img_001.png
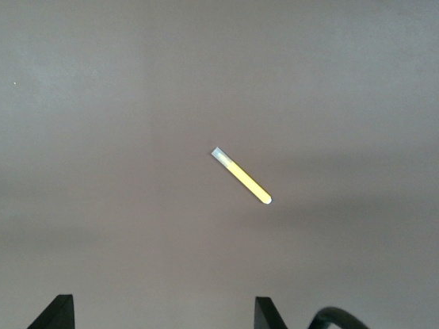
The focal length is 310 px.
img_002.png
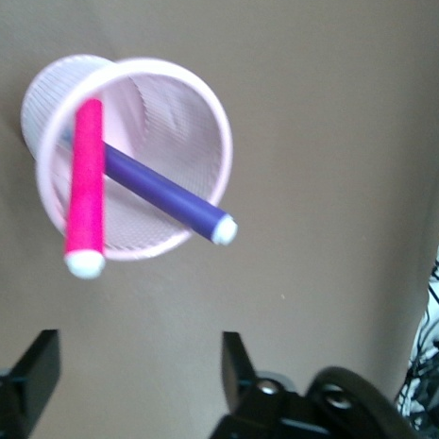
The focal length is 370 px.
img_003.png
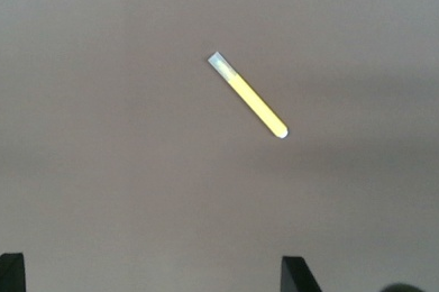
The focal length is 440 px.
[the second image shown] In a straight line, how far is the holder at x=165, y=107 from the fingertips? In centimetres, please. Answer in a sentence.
It measures 13.1 centimeters.

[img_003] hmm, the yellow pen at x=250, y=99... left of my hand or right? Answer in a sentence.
I'd say right.

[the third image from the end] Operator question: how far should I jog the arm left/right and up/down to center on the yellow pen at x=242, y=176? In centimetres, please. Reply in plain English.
10.7 centimeters to the right and 4.4 centimeters up, then it's aligned.

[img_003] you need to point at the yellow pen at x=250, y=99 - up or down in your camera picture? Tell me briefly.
Up, in the camera frame.

